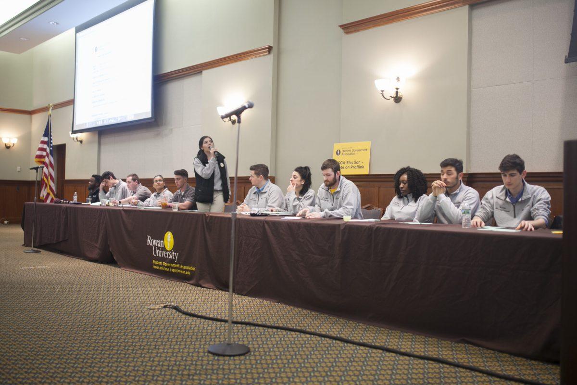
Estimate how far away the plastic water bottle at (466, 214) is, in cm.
277.1
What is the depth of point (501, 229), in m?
2.45
